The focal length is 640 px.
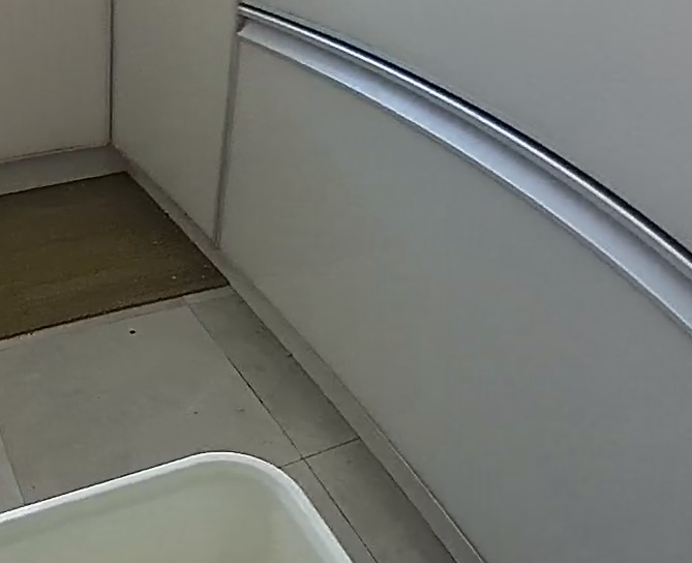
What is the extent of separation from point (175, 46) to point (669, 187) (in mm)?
653

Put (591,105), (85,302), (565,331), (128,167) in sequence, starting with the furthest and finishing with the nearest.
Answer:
(128,167) > (85,302) > (565,331) > (591,105)

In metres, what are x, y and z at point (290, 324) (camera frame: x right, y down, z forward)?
(-0.069, 0.053, 0.784)

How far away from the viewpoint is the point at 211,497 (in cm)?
32.1

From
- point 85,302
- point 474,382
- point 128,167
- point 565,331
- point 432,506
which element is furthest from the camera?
point 128,167

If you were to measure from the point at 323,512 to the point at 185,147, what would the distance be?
19.86 inches

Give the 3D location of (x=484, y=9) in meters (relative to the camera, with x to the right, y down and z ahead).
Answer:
(0.110, -0.195, 0.425)

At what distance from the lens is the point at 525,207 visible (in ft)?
1.435

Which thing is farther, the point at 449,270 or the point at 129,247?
the point at 129,247

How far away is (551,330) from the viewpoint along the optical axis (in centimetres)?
43.7

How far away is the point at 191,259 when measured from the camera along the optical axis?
945 millimetres

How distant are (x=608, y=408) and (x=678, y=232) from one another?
0.128 metres

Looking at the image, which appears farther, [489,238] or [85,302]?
[85,302]

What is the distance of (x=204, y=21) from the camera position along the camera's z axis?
72.0 cm

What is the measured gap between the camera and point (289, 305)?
71.3 centimetres

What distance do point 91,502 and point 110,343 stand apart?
505 millimetres

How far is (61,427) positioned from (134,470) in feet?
0.331

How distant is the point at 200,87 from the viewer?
76.7cm

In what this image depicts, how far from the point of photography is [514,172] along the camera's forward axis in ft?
1.445

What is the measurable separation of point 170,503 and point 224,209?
0.524m

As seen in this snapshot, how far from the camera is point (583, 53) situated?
0.374 metres

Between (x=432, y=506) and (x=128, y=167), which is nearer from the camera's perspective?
(x=432, y=506)

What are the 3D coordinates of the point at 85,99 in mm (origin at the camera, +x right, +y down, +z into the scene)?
(-411, -320, 981)
